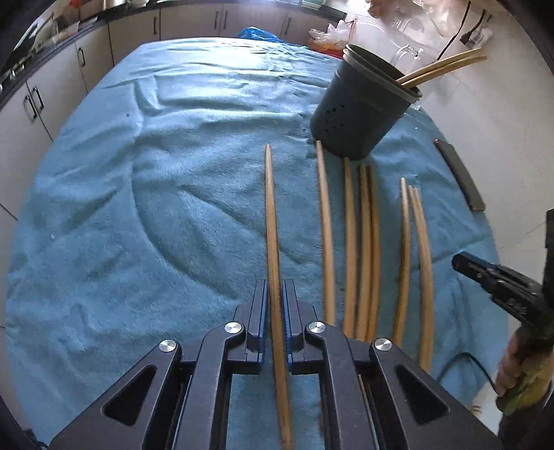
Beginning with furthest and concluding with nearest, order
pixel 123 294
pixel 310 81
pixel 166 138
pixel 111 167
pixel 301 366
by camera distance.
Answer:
pixel 310 81 → pixel 166 138 → pixel 111 167 → pixel 123 294 → pixel 301 366

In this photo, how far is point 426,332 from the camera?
140 millimetres

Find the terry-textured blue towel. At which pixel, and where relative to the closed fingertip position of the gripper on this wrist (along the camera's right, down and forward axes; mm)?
(155,208), offset (-85, -51, 5)

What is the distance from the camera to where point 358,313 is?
0.136 meters

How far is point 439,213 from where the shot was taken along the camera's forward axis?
21.6cm

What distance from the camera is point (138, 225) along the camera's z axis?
0.127 meters

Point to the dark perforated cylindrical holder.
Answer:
[356, 111]

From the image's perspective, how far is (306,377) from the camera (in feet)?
0.367

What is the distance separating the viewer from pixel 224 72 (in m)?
0.235

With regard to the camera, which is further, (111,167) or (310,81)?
(310,81)

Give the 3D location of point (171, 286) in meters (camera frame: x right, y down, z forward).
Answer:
(-0.064, 0.035, 0.117)

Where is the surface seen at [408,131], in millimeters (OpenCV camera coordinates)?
(231, -173, 289)

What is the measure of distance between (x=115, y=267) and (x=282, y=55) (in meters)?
0.428

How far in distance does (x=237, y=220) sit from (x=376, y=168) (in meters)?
0.167

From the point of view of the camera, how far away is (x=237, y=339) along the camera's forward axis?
0.072m

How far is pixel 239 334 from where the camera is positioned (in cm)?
7.3

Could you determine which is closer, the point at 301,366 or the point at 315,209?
the point at 301,366

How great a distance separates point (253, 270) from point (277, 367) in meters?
0.064

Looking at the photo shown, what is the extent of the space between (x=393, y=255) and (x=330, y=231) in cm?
6.7
